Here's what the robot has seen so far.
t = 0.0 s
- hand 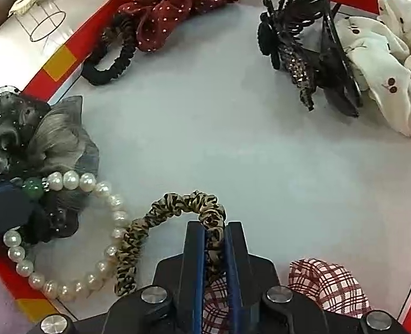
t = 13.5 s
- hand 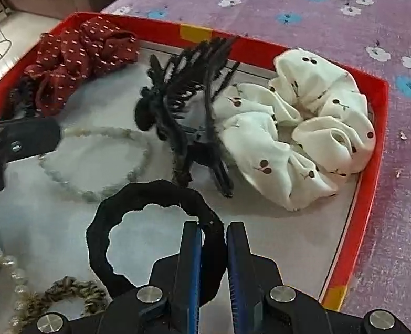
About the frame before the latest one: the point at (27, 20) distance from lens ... 2.023 meters
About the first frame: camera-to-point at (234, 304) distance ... 0.080 meters
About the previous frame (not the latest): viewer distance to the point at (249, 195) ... 0.153 meters
